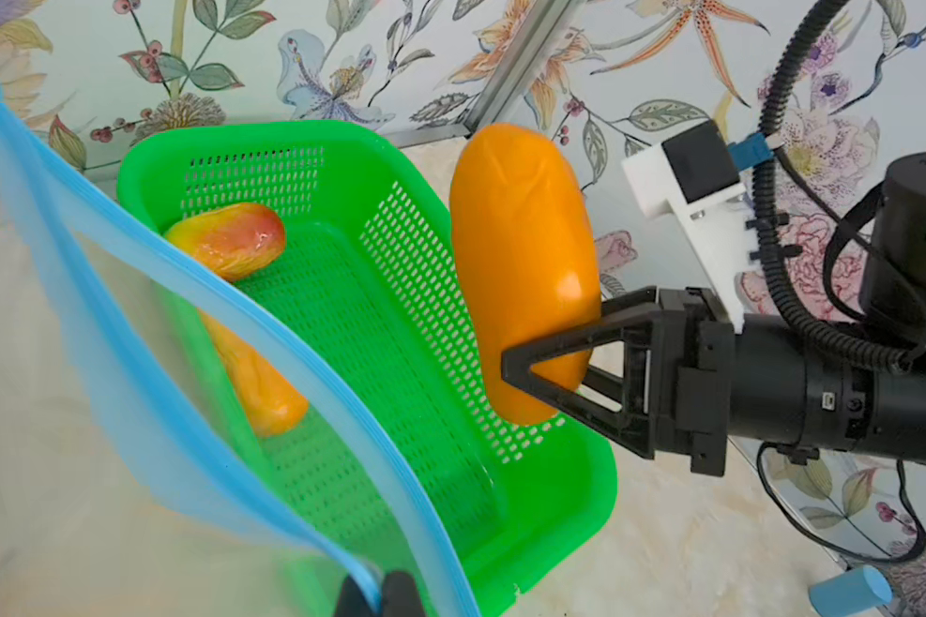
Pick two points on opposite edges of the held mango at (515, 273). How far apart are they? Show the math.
Real size: about 7.3 cm
Edge pixels: (459, 288), (596, 254)
Apparent size = sqrt((596 - 459)^2 + (288 - 254)^2) = 141 px
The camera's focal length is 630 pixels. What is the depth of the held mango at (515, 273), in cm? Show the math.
Depth = focal length * real size / apparent size = 630 * 7.3 / 141 = 32.6 cm
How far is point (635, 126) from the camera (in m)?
0.78
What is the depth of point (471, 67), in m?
0.82
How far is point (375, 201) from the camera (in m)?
0.58
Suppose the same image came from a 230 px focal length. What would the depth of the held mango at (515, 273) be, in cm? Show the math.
Depth = focal length * real size / apparent size = 230 * 7.3 / 141 = 11.9 cm
